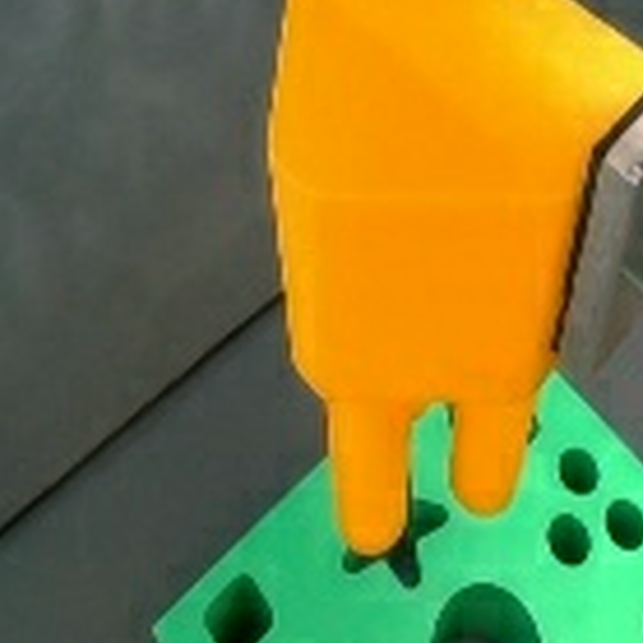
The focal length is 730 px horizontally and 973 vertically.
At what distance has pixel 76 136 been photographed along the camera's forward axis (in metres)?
0.426

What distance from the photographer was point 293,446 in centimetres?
43.6

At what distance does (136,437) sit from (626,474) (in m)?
0.281

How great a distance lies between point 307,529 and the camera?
357 millimetres

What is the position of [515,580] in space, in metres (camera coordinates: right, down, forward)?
(0.093, 0.093, 0.337)

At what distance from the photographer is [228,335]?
1.548 ft

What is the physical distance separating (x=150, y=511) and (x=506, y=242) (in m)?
0.344

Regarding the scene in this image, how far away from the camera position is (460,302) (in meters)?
0.121

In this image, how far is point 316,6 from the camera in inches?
5.06

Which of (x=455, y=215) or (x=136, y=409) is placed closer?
(x=455, y=215)

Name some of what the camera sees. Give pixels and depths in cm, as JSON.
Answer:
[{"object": "green board", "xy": [233, 622], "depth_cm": 36.4}]

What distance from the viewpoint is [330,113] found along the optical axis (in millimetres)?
117

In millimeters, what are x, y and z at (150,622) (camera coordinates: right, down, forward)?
(-89, 119, 390)

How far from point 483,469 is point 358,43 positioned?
82mm

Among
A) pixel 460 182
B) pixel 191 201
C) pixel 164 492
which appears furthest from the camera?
pixel 191 201

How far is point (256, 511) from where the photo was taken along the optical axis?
418 mm

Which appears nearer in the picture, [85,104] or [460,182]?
[460,182]

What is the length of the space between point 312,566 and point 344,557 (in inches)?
0.64
